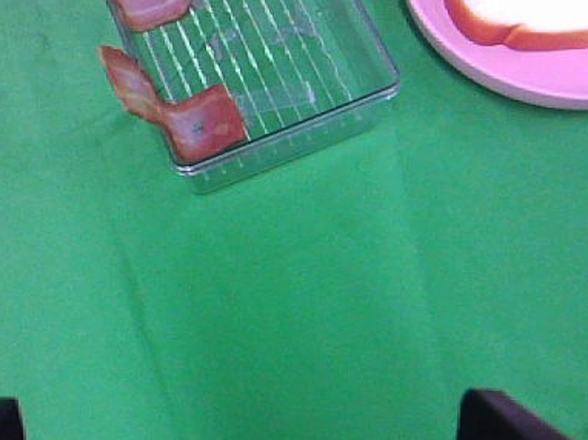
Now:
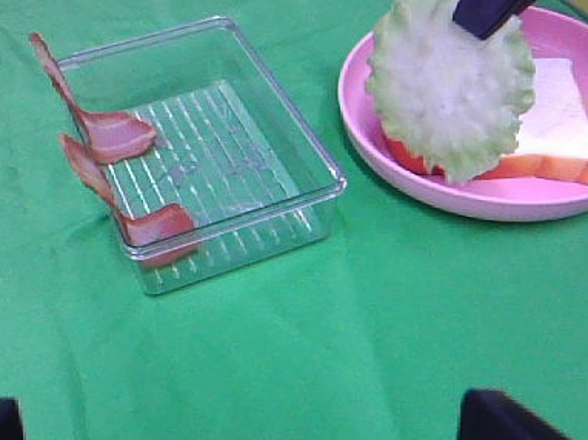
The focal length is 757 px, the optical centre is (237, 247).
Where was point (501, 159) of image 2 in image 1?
[572, 31]
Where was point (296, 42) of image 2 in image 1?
out of view
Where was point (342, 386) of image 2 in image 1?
[386, 291]
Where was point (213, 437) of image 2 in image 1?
[264, 341]
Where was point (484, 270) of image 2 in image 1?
[537, 161]
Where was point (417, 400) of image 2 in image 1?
[458, 305]
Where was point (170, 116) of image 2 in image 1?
out of view
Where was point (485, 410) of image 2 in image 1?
on the gripper
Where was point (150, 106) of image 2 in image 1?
out of view
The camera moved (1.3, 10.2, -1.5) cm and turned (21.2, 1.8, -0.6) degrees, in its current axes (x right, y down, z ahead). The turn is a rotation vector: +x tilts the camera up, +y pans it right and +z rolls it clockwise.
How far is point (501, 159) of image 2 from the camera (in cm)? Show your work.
Same point in image 1: (572, 31)
Lens distortion: small
Corrected for the turn = (572, 31) rotated by (-21.2, -1.8, 0.6) degrees = (534, 321)
Parallax in y = 321 - 159 = 162 px
Pixels from centre = 321 - 247 = 74 px
Depth = (focal length × move down - pixels from centre × move ahead) / parallax = (757 × 10.2 - 74 × (-1.5)) / 162 = (7721.4 - (-111)) / 162 = 7832.4 / 162 = 48.3 cm
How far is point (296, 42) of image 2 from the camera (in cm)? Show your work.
Same point in image 1: out of view, so can't triangulate
Estimated depth ≈ 60.5 cm
